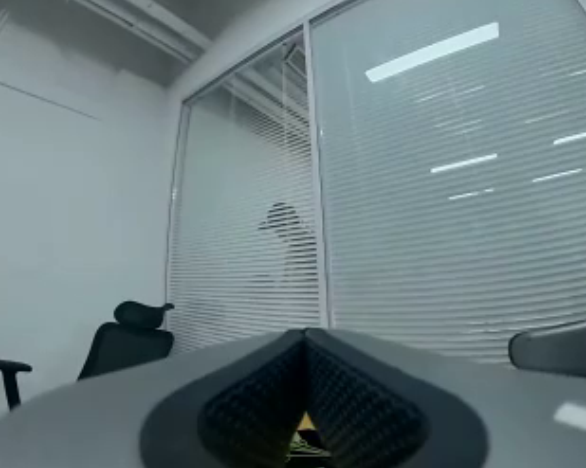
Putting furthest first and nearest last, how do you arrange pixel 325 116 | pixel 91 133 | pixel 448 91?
pixel 91 133 > pixel 325 116 > pixel 448 91

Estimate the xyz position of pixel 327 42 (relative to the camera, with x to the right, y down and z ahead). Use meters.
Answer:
(0.156, -0.889, 1.138)

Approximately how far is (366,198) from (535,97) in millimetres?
642

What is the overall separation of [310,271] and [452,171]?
1.992 feet

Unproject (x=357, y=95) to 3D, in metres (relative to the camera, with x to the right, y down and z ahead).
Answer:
(0.255, -0.544, 1.021)

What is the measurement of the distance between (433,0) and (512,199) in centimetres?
85.6

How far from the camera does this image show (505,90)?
2.274ft

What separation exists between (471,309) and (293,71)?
125.7 cm

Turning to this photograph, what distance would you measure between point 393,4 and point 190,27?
1372 millimetres

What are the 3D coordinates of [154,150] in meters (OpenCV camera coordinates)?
(-0.988, -0.572, 1.856)

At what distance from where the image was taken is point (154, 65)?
1.928m

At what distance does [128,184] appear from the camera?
1.682 m

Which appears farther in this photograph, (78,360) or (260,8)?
(260,8)

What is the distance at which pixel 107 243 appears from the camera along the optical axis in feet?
5.053

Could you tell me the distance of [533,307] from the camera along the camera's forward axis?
0.628m

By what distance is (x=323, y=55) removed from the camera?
1145 mm

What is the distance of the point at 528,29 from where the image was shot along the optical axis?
629 mm

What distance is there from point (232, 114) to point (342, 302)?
1169mm

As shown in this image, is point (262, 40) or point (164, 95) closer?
point (262, 40)

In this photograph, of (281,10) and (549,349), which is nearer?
(549,349)

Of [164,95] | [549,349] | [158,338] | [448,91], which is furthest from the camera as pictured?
[164,95]

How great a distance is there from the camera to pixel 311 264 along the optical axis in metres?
1.065

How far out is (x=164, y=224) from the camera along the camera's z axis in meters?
1.767
